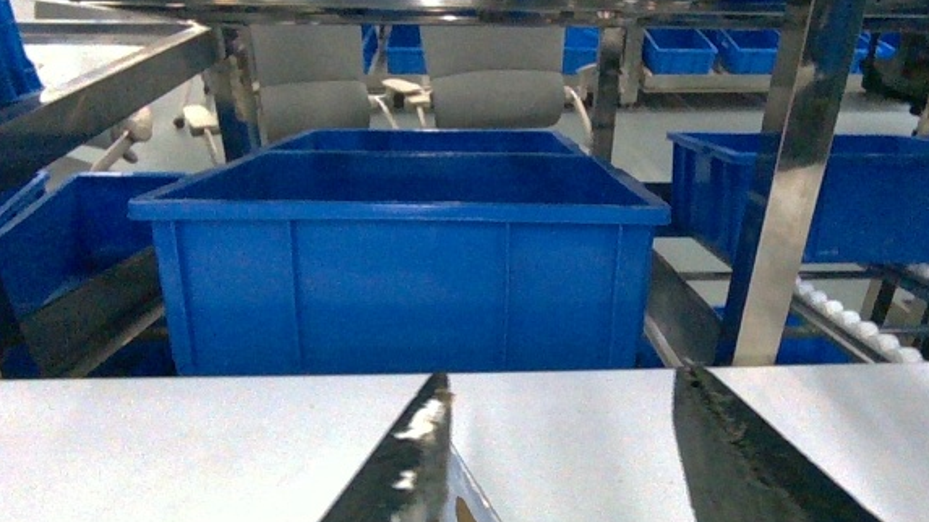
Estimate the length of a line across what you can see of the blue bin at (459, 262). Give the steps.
True size ≈ 43.1 cm
Endpoints: (159, 262), (649, 262)
Size in pixels = 649 − 159 = 490 px
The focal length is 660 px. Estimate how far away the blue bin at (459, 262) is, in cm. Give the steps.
Depth = focal length × true size / size in pixels = 660 × 43.1 / 490 = 58.1 cm
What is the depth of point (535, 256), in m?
0.581
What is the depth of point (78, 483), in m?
0.432
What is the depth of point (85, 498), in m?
0.421
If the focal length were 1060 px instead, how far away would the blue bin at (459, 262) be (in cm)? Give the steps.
Depth = focal length × true size / size in pixels = 1060 × 43.1 / 490 = 93.2 cm
